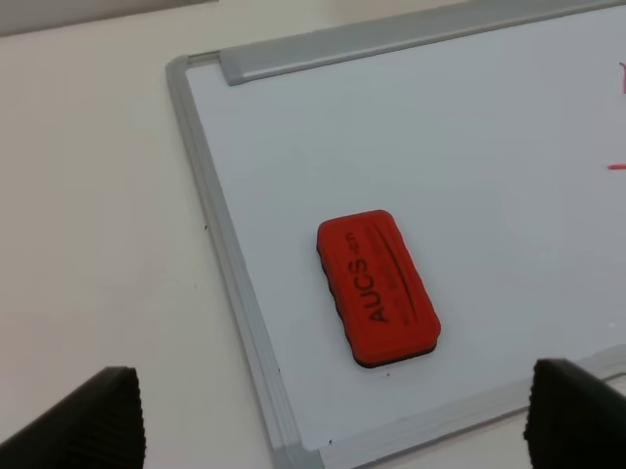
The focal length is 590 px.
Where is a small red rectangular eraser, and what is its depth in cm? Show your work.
Location: (385, 310)
Opposite edges: (353, 215), (403, 359)
Span in the image = √((403 − 353)² + (359 − 215)²) = 152 px
Actual span ≈ 9.4 cm
Depth = focal length × actual span ÷ span in the image = 590 × 9.4 ÷ 152 = 36.5 cm
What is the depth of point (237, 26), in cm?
49.1
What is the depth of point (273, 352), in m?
0.339
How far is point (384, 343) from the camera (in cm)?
32.9
